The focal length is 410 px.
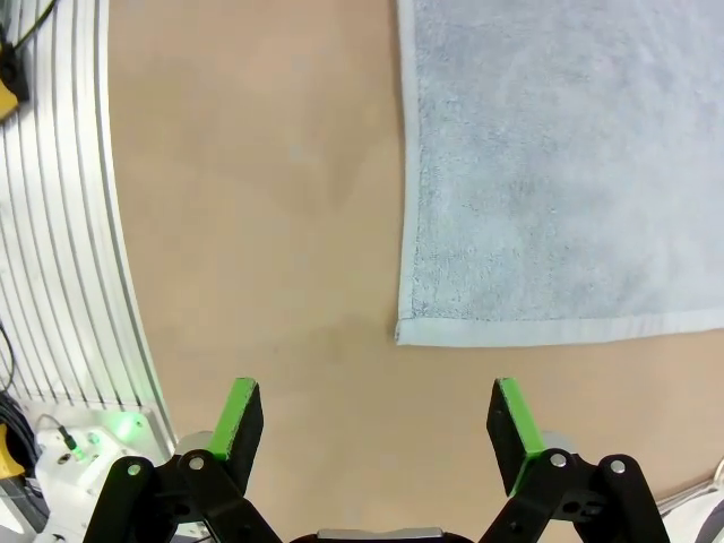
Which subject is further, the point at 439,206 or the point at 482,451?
the point at 482,451

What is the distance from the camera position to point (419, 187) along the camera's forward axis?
0.201 m

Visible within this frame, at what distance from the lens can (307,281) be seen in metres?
0.218

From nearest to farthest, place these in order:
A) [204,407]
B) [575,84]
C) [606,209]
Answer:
[575,84] → [606,209] → [204,407]

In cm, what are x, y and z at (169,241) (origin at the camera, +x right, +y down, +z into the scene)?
(-10.8, -2.2, 21.0)

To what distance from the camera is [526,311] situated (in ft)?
0.734

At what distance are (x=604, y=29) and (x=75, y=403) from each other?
63.5 centimetres

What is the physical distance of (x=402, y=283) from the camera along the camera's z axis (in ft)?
0.716

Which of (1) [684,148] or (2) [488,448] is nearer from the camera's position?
(1) [684,148]

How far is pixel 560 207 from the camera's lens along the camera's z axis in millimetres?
203

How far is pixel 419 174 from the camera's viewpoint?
0.653 ft

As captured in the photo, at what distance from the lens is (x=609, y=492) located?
0.254ft

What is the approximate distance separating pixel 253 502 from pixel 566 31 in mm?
376

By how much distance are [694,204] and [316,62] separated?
0.244m

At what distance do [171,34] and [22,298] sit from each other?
40.3 centimetres

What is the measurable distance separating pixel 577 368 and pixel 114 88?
1.071ft

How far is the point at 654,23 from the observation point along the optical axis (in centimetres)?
16.3

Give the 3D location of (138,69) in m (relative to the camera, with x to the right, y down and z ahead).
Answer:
(-0.122, -0.114, 0.177)

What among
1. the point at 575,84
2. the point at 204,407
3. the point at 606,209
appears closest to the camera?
the point at 575,84

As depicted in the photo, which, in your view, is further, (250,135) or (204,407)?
(204,407)

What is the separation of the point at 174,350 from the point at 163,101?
0.146m

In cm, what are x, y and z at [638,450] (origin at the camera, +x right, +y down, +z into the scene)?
(23.1, 14.3, 26.9)

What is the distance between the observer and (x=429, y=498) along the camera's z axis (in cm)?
27.5
